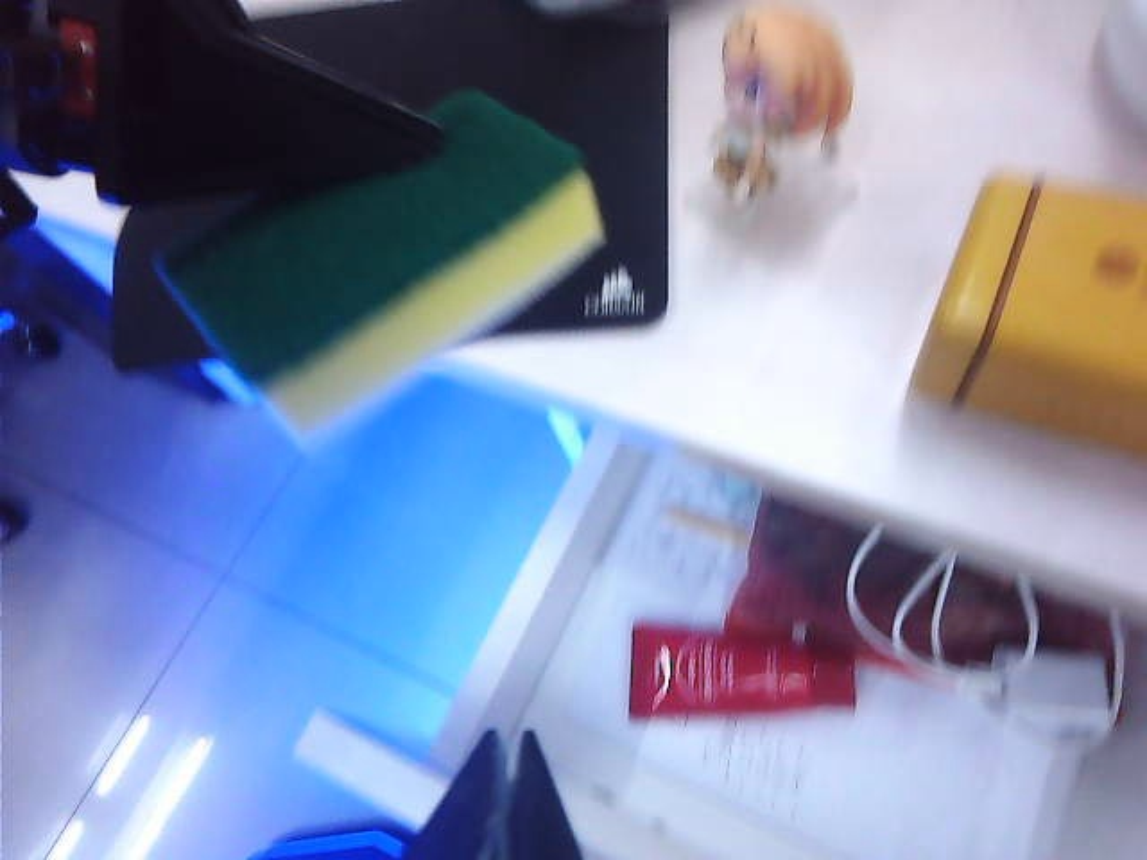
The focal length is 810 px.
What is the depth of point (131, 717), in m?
1.14
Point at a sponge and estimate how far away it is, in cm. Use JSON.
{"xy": [396, 251], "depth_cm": 20.5}
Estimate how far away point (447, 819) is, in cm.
8.1
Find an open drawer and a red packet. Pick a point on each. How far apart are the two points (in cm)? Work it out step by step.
Open drawer: at (549, 593), depth ≈ 45.0 cm
Red packet: at (742, 672), depth ≈ 44.4 cm
Difference across the image ≈ 11.3 cm
Depth difference = 45.0 − 44.4 = 0.6 cm
Straight-line distance = √(difference across the image² + depth difference²) = √(11.3² + 0.6²) = 11.3 cm
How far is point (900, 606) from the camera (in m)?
0.44
